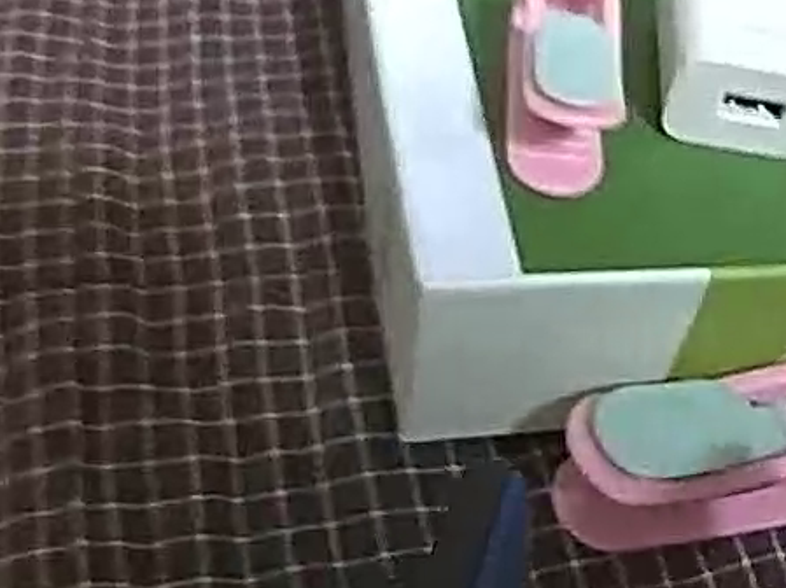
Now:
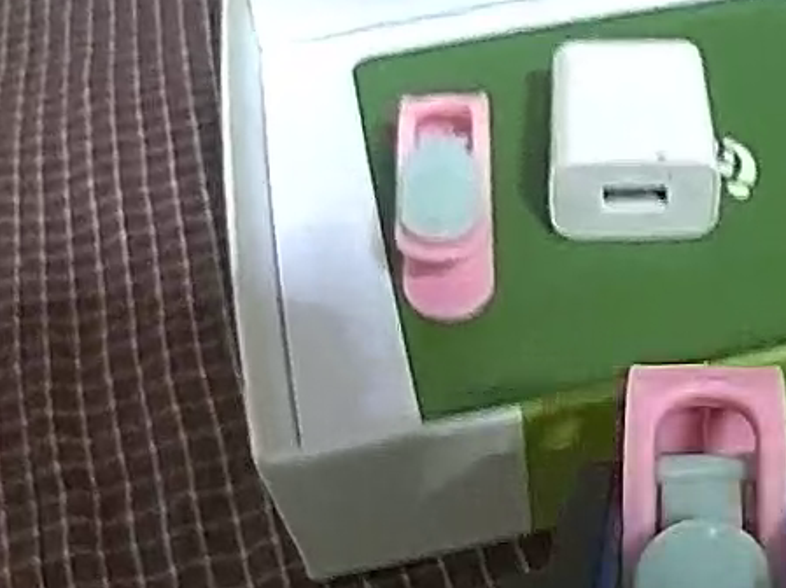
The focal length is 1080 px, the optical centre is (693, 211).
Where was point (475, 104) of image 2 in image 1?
out of view
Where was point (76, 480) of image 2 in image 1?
[122, 273]
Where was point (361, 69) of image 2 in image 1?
out of view
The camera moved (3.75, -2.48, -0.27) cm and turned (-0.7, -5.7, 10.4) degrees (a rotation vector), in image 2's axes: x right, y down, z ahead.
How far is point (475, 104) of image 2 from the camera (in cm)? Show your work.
Match in image 1: out of view, so can't triangulate
Estimated depth ≈ 20.9 cm
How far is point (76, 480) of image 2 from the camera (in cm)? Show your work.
Match in image 1: (122, 273)
Lens distortion: too large to triangulate
Estimated depth ≈ 16.6 cm
